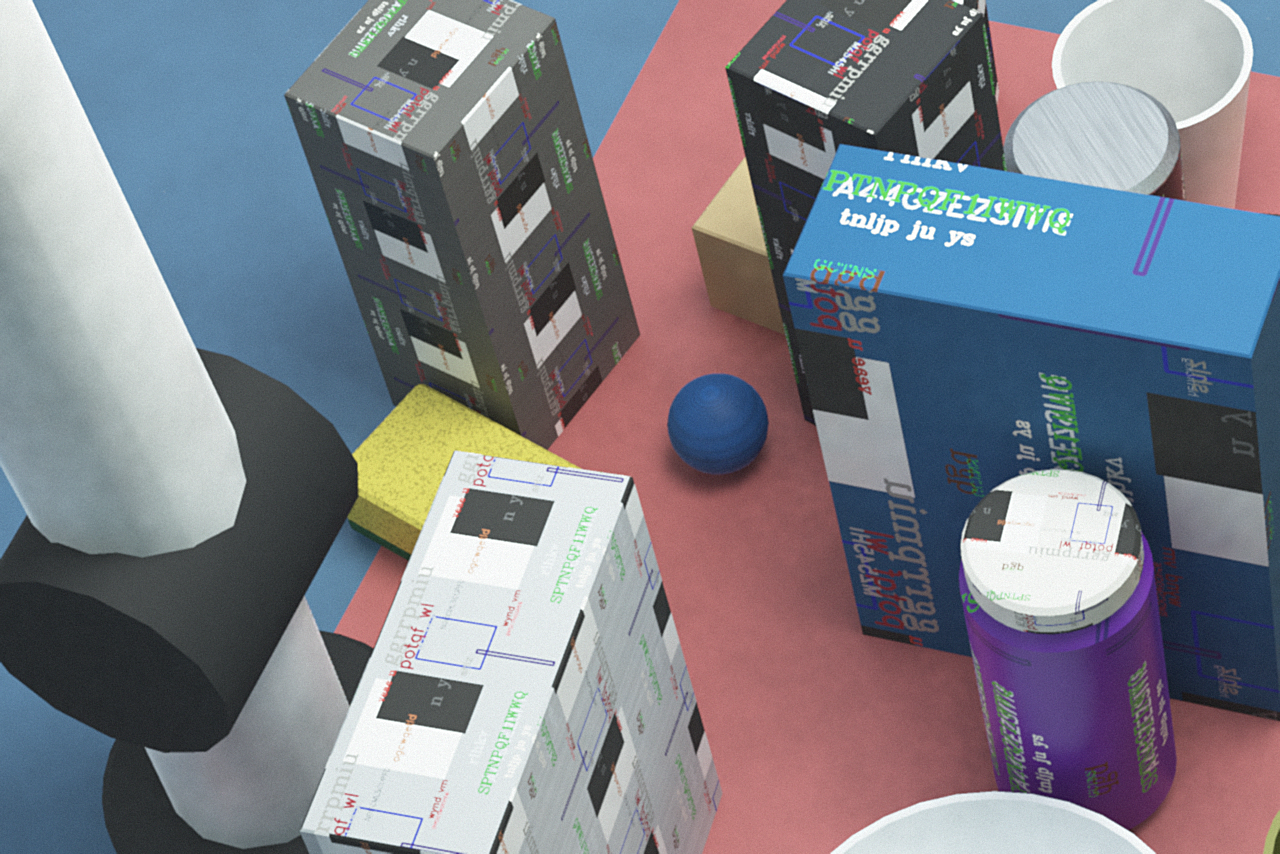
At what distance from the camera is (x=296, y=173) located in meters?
1.748

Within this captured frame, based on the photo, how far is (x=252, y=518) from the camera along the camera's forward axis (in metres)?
1.377

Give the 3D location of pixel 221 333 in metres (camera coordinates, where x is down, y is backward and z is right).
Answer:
(-0.039, -1.700, -0.175)

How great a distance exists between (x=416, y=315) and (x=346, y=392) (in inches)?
3.78

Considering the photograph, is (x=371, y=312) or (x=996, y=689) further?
(x=371, y=312)

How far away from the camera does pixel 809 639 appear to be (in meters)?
1.552

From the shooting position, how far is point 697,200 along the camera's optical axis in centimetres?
169.8

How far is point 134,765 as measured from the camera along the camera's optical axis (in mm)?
1526

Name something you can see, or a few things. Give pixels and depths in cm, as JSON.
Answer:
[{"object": "box", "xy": [468, 207], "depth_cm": 151.1}]

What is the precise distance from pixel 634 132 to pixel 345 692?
318 millimetres

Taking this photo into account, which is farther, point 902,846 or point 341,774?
point 902,846

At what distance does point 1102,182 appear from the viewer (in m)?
1.506

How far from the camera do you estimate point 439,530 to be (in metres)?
1.362

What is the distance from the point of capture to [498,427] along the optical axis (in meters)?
1.597

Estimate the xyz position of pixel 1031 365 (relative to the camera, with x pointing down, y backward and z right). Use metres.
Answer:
(-0.021, -1.372, 0.132)

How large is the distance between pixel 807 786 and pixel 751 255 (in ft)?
0.741

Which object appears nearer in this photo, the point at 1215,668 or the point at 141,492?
the point at 141,492

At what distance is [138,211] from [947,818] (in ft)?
1.654
